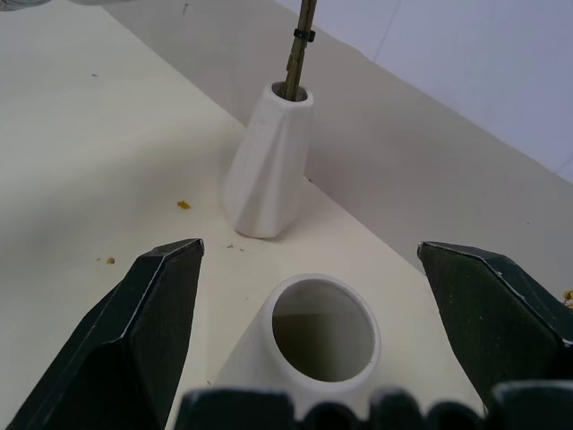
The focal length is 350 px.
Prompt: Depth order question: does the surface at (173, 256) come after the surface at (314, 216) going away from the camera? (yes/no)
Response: no

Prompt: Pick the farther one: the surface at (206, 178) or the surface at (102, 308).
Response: the surface at (206, 178)

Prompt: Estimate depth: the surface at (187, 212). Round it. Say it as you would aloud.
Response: thirty-six centimetres

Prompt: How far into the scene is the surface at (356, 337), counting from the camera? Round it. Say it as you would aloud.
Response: seventeen centimetres

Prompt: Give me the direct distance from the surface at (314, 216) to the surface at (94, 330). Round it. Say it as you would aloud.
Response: thirty-five centimetres

